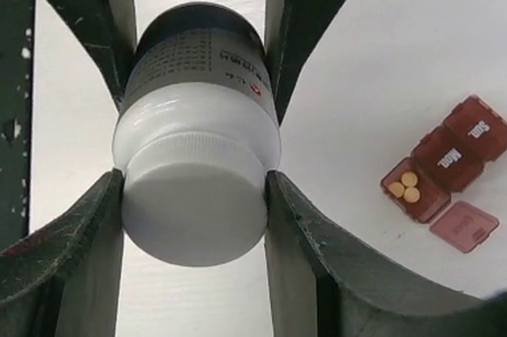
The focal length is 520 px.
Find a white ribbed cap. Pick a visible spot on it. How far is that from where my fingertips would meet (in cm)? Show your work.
Where the fingertips would meet: pixel (197, 185), depth ≈ 14.9 cm
White ribbed cap: pixel (194, 208), depth ≈ 13.4 cm
Ahead = object depth − fingertip depth = 13.4 − 14.9 = -1.5 cm
Right of the fingertips ≈ -0.1 cm
Down from the fingertips ≈ 0.4 cm
Straight-line distance = √(ahead² + right² + down²) = √((-1.5)² + (-0.1)² + 0.4²) = 1.6 cm
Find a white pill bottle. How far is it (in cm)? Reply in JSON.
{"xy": [198, 143], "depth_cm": 13.1}
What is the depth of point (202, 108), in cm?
14.0
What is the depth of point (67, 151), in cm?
40.5
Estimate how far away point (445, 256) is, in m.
0.340
